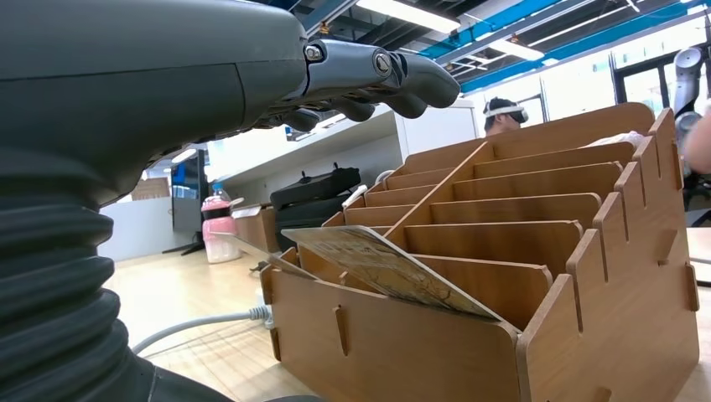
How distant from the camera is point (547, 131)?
231 millimetres
